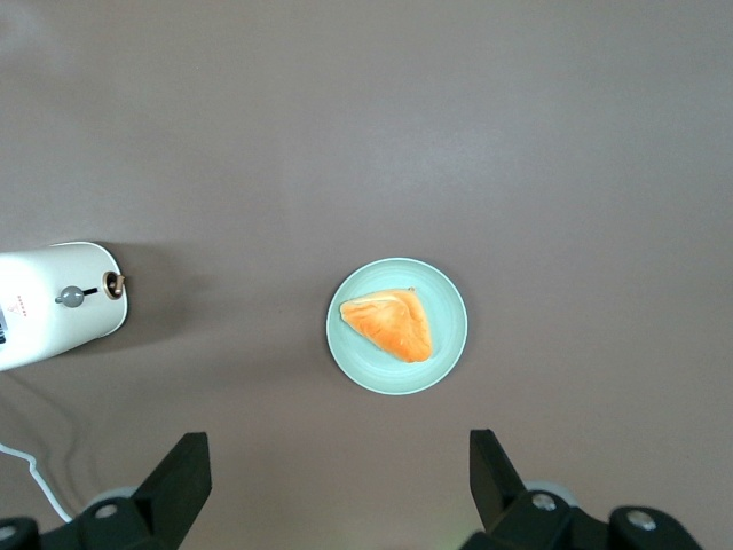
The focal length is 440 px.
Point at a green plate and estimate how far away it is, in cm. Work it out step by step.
Location: (378, 371)
Endpoints: (326, 326), (466, 326)
Span in the image = 466 - 326 = 140 px
Real span: about 19.9 cm
Distance = focal length * real span / span in the image = 440 * 19.9 / 140 = 62.5 cm
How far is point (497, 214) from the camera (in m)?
0.628
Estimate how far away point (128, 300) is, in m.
0.635
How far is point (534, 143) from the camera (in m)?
0.616
